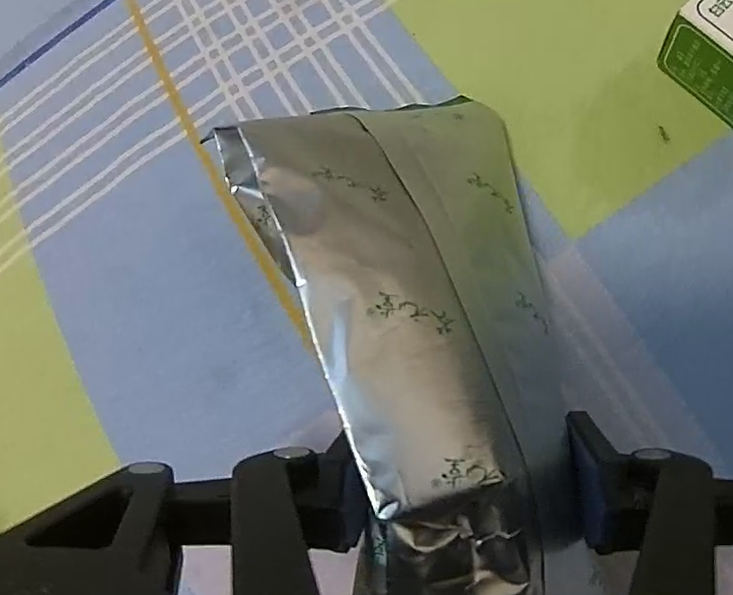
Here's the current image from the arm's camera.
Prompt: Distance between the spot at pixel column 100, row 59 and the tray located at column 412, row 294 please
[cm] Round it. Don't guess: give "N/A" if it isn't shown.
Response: N/A

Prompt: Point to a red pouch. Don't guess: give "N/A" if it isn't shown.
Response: N/A

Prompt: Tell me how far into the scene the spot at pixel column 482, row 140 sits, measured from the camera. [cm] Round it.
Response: 15

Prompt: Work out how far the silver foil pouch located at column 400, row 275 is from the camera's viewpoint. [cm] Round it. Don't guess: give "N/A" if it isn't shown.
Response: 11

